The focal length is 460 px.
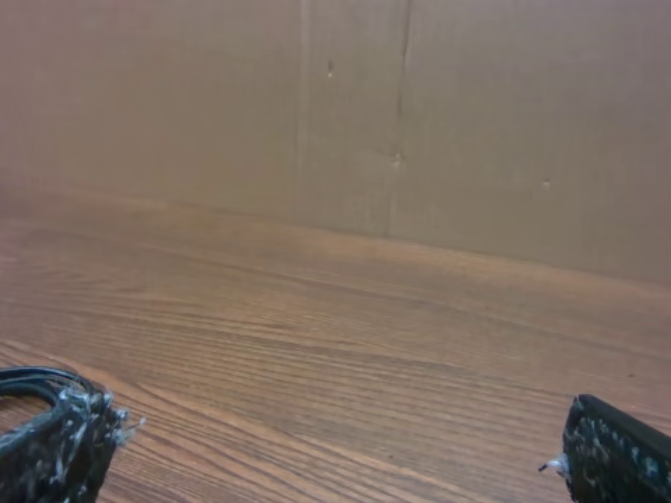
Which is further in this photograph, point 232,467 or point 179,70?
point 179,70

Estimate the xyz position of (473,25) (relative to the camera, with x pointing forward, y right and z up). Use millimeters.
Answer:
(524, 162, 265)

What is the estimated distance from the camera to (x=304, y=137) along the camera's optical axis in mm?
652

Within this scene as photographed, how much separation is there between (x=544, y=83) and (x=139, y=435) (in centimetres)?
54.1

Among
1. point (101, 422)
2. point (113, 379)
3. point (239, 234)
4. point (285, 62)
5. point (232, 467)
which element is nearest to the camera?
point (101, 422)

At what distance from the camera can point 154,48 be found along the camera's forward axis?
685 mm

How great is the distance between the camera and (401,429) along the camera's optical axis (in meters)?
0.335

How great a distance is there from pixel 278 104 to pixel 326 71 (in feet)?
0.279

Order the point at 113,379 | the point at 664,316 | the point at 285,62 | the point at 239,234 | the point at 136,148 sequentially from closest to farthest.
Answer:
1. the point at 113,379
2. the point at 664,316
3. the point at 285,62
4. the point at 239,234
5. the point at 136,148

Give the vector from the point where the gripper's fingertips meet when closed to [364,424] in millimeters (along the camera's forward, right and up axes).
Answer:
(244, 19, -95)

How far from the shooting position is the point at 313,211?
2.264 ft

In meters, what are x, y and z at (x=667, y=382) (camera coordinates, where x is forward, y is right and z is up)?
(0.388, 0.291, -0.115)

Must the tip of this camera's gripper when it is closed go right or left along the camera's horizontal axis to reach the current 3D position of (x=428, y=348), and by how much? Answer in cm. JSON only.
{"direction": "right", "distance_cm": 8.5}

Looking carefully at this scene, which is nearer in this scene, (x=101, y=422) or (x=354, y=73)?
(x=101, y=422)

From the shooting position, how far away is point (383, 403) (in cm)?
35.9

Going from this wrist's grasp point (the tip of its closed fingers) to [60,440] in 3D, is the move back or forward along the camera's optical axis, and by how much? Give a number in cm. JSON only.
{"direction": "back", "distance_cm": 1.9}

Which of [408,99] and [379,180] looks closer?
[408,99]

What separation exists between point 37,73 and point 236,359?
0.696 m

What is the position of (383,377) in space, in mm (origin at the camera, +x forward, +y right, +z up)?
(387, 41, -108)

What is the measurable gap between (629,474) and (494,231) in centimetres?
55.9

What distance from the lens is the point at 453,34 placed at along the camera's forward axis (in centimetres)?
53.5

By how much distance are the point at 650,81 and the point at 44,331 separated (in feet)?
2.217

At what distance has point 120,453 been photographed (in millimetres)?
311

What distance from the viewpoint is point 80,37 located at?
28.47 inches

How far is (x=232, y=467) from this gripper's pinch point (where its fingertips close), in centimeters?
24.6

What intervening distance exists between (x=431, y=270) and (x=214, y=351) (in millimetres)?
286

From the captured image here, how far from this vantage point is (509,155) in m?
0.562
